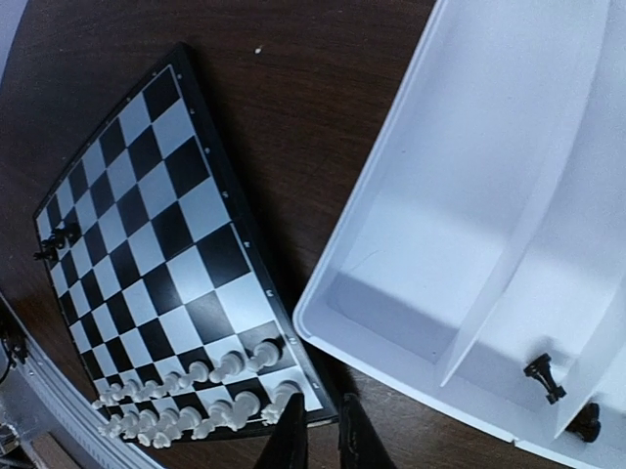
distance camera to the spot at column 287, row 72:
193 mm
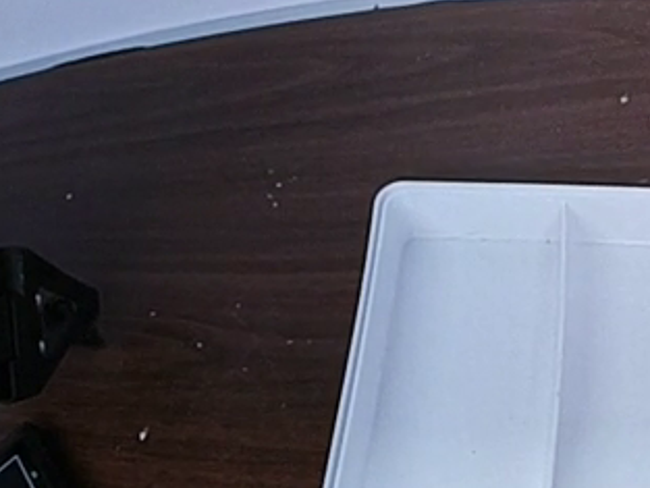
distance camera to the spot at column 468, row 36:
419 mm
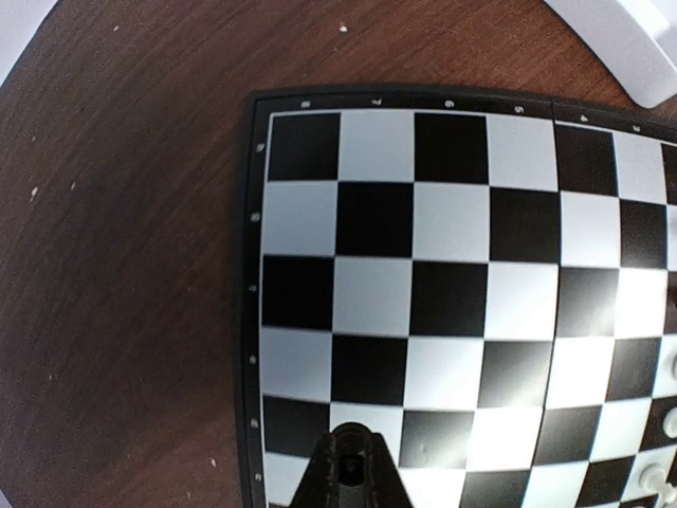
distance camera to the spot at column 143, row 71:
181 mm
